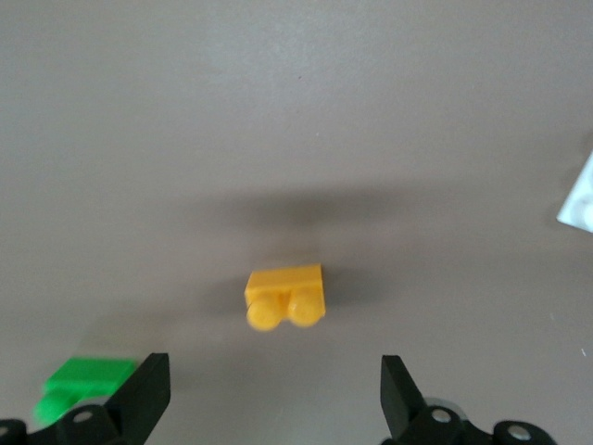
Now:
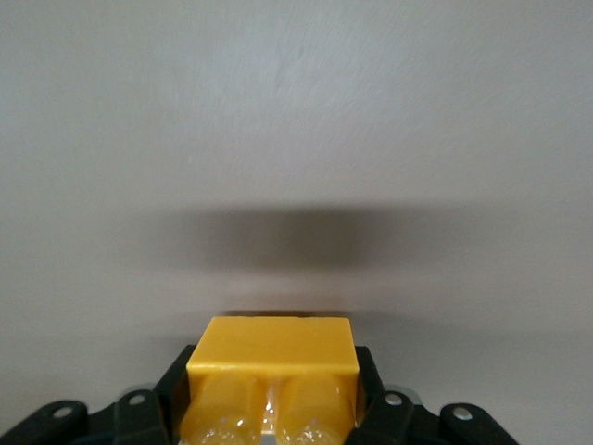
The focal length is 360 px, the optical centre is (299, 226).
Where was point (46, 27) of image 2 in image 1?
[157, 105]
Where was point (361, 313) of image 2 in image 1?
[341, 252]
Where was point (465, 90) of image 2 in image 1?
[388, 126]
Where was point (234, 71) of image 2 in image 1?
[262, 123]
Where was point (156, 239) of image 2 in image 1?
[222, 218]
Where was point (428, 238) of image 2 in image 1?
[375, 208]
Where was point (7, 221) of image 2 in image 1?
[136, 213]
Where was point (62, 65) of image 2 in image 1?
[166, 125]
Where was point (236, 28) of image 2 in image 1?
[262, 100]
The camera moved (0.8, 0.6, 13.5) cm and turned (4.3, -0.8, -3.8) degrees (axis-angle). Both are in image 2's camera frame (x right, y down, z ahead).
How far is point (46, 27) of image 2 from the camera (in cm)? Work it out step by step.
Same point in image 1: (157, 105)
Lens distortion: small
Without the rotation = (157, 105) rotated by (-4.3, 0.8, 3.8) degrees = (173, 126)
Disparity in x = 173 - 46 = 127 px
Pixels from centre = 173 - 299 = -126 px
Depth = (focal length · move right - pixels from centre · move ahead) / disparity = (360 · 0.8 - (-126) · 13.5) / 127 = (288 - (-1701)) / 127 = 1989 / 127 = 15.7 cm
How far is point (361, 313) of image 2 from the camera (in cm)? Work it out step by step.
Same point in image 1: (341, 252)
Lens distortion: small
Without the rotation = (341, 252) rotated by (-4.3, 0.8, 3.8) degrees = (344, 282)
Disparity in y = 282 - 313 = -31 px
Pixels from centre = 282 - 226 = 56 px
Depth = (focal length · move down - pixels from centre · move ahead) / disparity = (360 · 0.6 - 56 · 13.5) / (-31) = (216 - 756) / (-31) = -540 / (-31) = 17.4 cm
